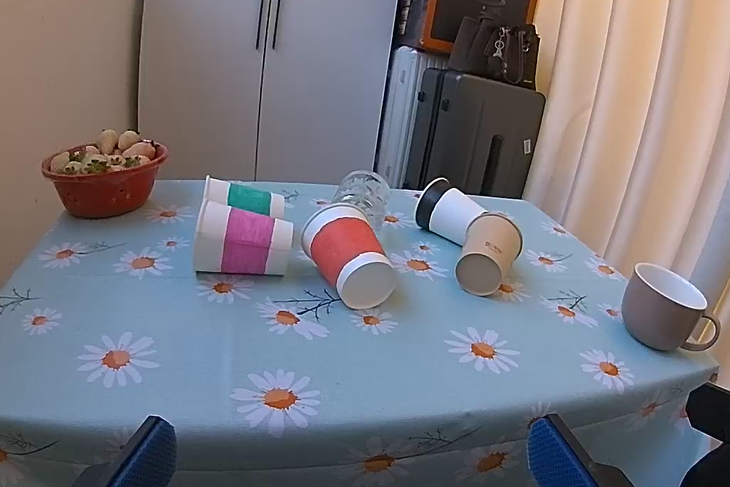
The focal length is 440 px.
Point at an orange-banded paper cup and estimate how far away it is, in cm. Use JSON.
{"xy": [339, 238], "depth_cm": 40.4}
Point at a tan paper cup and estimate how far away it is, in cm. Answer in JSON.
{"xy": [493, 244], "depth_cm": 44.7}
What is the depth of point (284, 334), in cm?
36.2
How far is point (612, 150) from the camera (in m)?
1.074
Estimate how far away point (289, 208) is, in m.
0.602
